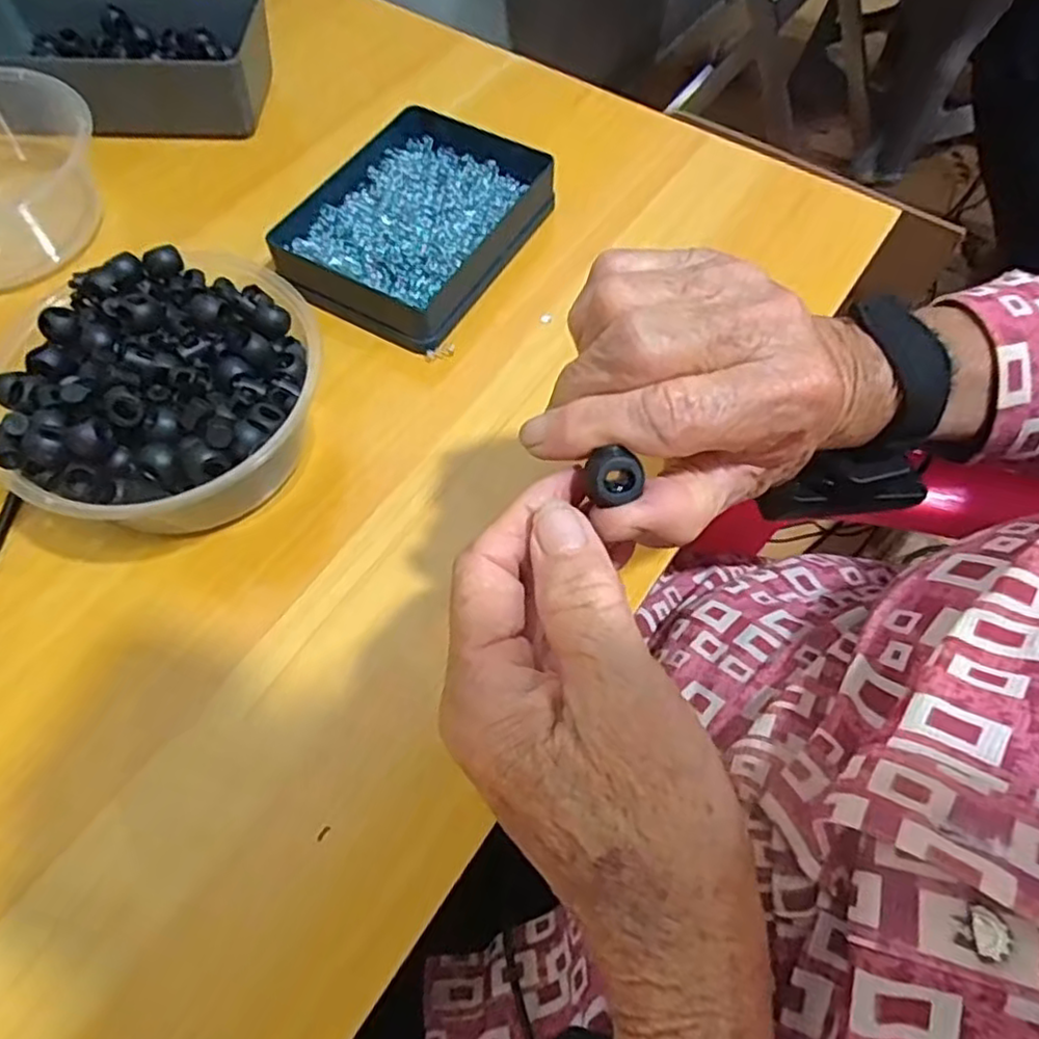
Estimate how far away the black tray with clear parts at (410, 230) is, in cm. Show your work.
Opposite edges: (488, 132), (334, 315)
Actual span: about 14.1 cm
Span in pixels = sqrt((488 - 334)^2 + (315 - 132)^2) = 239 px
Focal length: about 710 px
Depth = focal length * actual span / span in pixels = 710 * 14.1 / 239 = 41.9 cm
